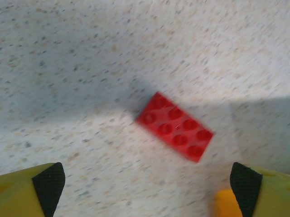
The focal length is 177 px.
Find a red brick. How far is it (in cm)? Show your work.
Position in the image: (176, 126)
Edge pixels: (146, 106), (205, 149)
Apparent size = √((205 - 146)² + (149 - 106)²) = 73 px
Actual size ≈ 6.3 cm
Distance = focal length · actual size / apparent size = 177 · 6.3 / 73 = 15.3 cm
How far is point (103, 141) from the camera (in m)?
0.154
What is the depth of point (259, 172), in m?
0.078
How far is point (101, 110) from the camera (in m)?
0.158
